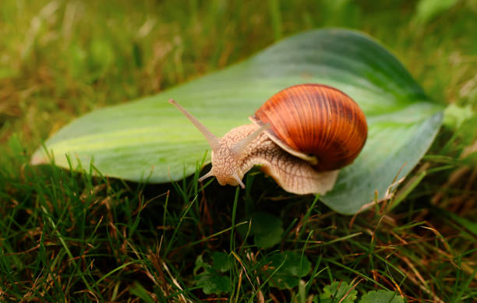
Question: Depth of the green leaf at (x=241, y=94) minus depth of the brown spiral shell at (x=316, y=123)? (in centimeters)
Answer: 4 centimeters

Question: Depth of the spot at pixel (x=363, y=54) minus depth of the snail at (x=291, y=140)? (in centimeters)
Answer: 4 centimeters

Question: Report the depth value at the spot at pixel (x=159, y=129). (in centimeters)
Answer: 18 centimeters

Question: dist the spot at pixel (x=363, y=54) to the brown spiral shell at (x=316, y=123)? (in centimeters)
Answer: 6 centimeters

